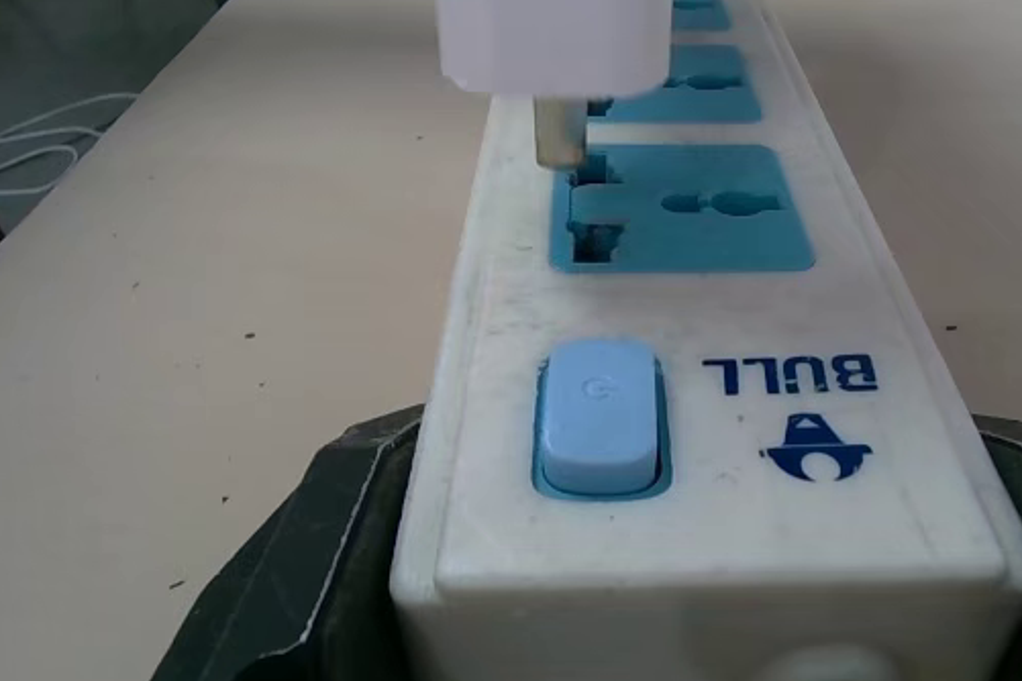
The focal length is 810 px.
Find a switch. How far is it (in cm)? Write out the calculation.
Pixel: (598, 414)
Edge pixels: (539, 416), (655, 416)
Apparent span = 655 - 539 = 116 px
Actual span ≈ 1.0 cm
Depth = focal length * actual span / apparent span = 810 * 1.0 / 116 = 7.0 cm
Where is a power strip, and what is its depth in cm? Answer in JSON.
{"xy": [684, 372], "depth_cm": 7.8}
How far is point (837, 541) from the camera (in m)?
0.064
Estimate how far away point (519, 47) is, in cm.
6.9
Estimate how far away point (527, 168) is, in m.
0.109
